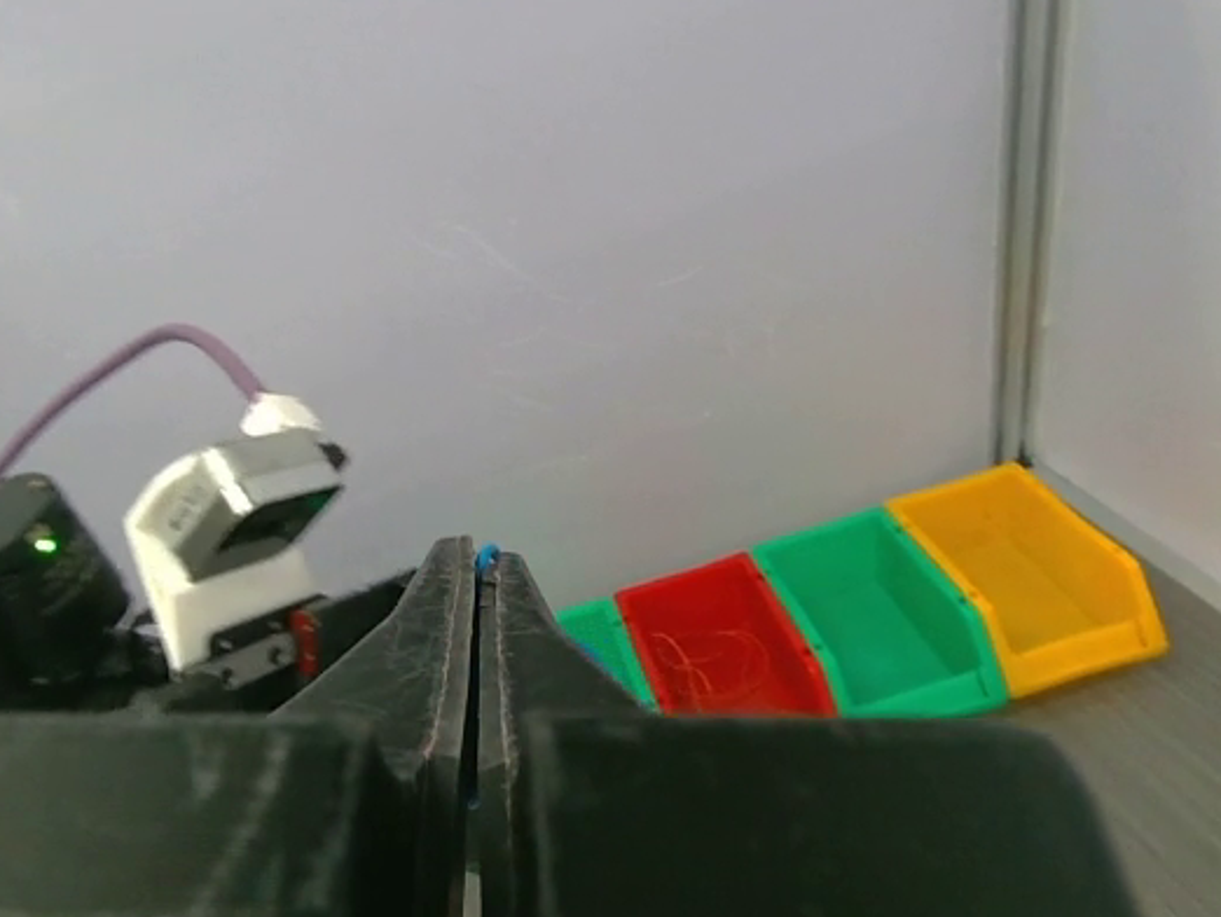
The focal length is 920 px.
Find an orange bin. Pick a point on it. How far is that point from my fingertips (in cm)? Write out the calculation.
Where the fingertips would meet: pixel (477, 566), depth ≈ 14.9 cm
Orange bin: pixel (1065, 602), depth ≈ 72.5 cm
Forward = object depth - fingertip depth = 72.5 - 14.9 = 57.6 cm
Right of the fingertips ≈ 45.9 cm
Down from the fingertips ≈ 10.0 cm
Total distance = sqrt(forward^2 + right^2 + down^2) = sqrt(57.6^2 + 45.9^2 + 10.0^2) = 74.3 cm
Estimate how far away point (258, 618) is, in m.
0.278
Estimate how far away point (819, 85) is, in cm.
67.9
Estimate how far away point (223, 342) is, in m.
0.672
